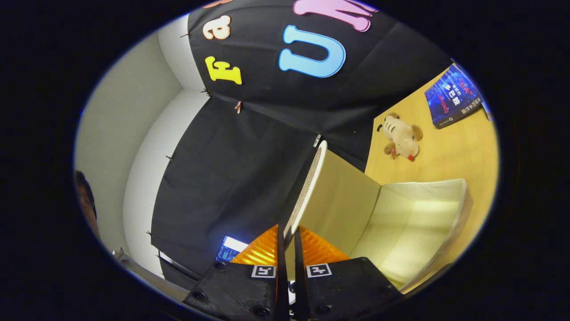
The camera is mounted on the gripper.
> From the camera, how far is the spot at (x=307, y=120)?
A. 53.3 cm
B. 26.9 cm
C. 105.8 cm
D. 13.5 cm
C
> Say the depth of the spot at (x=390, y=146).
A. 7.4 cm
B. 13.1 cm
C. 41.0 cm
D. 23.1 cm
C
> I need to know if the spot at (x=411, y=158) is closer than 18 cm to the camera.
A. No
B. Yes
A
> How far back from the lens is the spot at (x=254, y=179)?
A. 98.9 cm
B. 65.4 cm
A
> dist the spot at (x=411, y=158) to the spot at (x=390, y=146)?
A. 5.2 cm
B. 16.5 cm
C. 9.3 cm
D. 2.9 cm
C
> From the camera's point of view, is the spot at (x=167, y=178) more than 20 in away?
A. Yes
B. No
A
